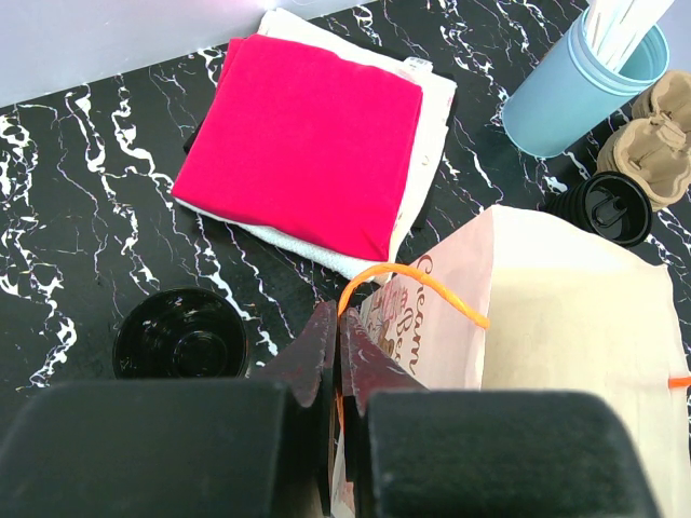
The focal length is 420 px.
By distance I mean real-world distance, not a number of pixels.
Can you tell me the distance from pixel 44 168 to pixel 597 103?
60.5 centimetres

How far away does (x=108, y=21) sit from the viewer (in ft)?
1.396

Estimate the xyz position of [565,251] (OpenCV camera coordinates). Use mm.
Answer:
(126, -6, 242)

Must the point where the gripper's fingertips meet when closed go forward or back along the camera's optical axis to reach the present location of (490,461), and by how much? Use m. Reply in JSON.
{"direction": "back", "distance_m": 0.116}

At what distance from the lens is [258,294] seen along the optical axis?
0.453 metres

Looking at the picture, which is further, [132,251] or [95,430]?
[132,251]

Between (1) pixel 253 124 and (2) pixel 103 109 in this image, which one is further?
(2) pixel 103 109

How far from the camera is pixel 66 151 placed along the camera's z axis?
45.4 cm

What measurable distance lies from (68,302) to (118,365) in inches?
7.29

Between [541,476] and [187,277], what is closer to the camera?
[541,476]

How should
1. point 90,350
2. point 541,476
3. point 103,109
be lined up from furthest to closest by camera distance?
point 103,109 > point 90,350 > point 541,476

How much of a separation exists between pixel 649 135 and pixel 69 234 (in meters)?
0.703

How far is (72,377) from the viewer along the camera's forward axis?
1.306 ft

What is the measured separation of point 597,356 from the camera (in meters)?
0.246

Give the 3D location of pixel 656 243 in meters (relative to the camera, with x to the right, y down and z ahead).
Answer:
(0.426, -0.027, 0.572)

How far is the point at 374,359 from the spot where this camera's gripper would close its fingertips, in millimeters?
53

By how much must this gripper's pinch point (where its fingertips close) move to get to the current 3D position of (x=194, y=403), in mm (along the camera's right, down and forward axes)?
(-12, -7, -111)

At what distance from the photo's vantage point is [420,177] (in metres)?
0.500

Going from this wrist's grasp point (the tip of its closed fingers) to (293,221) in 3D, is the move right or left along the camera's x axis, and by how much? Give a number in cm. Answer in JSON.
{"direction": "left", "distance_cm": 5.2}

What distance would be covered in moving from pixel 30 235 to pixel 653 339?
0.533m

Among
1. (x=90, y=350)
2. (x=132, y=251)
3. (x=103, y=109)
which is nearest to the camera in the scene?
(x=90, y=350)

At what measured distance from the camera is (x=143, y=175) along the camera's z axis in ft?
1.520

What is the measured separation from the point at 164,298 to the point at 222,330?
0.072 m

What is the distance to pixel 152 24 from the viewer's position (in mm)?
454

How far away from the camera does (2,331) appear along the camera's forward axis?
1.303 feet

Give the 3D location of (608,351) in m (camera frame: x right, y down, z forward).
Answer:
(0.152, 0.051, 0.242)

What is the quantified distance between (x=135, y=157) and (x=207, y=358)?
0.249m
